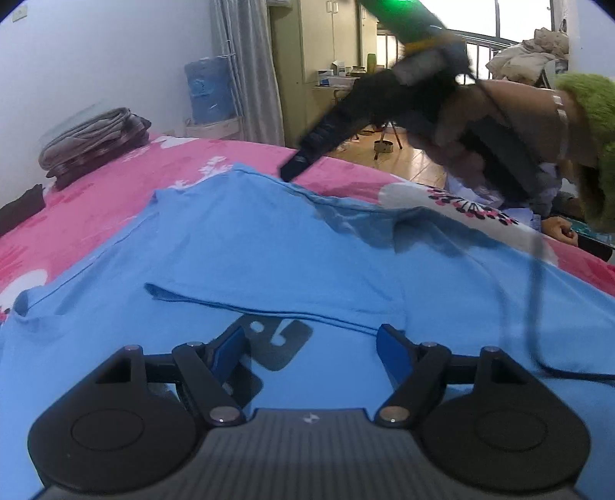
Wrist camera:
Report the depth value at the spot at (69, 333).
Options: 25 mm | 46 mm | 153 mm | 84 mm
153 mm

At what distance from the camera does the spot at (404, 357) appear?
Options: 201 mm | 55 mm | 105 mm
105 mm

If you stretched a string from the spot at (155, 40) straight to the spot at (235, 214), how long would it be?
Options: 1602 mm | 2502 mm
1602 mm

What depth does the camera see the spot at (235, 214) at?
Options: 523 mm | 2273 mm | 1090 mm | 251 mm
251 mm

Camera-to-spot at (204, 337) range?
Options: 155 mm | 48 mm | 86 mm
155 mm

